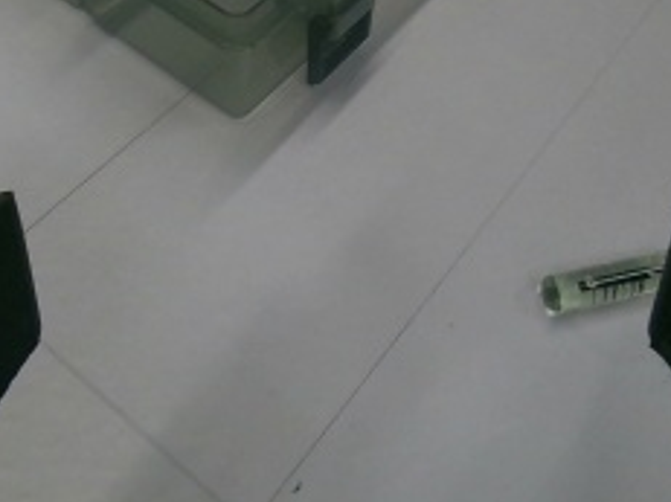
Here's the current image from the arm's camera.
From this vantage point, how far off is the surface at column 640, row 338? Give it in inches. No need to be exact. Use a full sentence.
The camera sees the surface at column 640, row 338 at a depth of 7 in.
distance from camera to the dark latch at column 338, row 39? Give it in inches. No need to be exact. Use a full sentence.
Relative to the camera, the dark latch at column 338, row 39 sits at a depth of 7 in.
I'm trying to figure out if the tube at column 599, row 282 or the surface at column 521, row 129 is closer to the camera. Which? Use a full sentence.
Between the tube at column 599, row 282 and the surface at column 521, row 129, the one more in the foreground is the tube at column 599, row 282.
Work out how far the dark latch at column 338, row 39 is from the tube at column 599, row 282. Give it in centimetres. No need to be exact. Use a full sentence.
The segment joining the dark latch at column 338, row 39 and the tube at column 599, row 282 has a length of 10 cm.
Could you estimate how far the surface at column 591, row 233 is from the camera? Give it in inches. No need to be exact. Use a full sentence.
The depth of the surface at column 591, row 233 is 7 in.
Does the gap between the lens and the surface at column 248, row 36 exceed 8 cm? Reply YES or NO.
YES.
